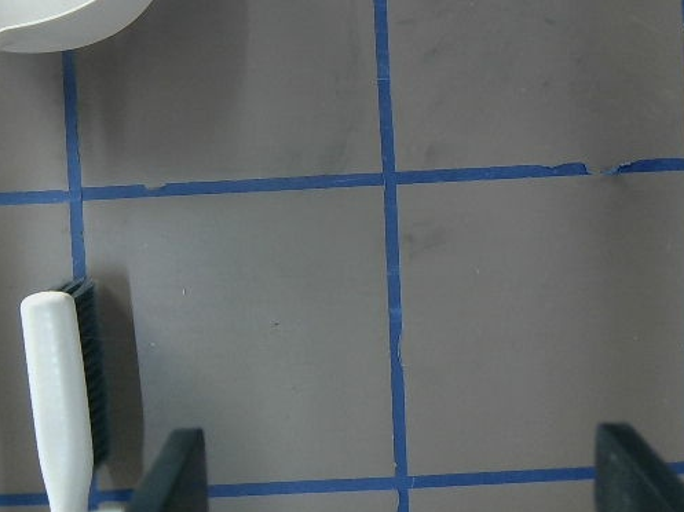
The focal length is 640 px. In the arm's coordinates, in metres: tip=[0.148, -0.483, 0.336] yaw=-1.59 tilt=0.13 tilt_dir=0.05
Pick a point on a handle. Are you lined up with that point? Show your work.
Handle: at (58, 387)
Spot straight below the gripper: (372, 299)
Offset right in the picture ≈ -0.221 m
Offset up in the picture ≈ -0.050 m
Picture right, in the arm's axes = (cos(yaw), sin(yaw)) = (cos(-1.59), sin(-1.59)) = (-0.019, -1.000)
Picture up, in the arm's axes = (-sin(yaw), cos(yaw)) = (1.000, -0.019)
Move = offset right × picture right + offset up × picture up = -0.221 × (-0.019, -1.000) + (-0.050) × (1.000, -0.019) = (-0.046, 0.222) m
Goal = tip + move = (0.148, -0.483) + (-0.046, 0.222) = (0.102, -0.261) m
Distance to move = √((-0.046)² + 0.222²) = 0.227 m
Lined up (within 0.02 m)? 0.227 ≥ 0.02, so no
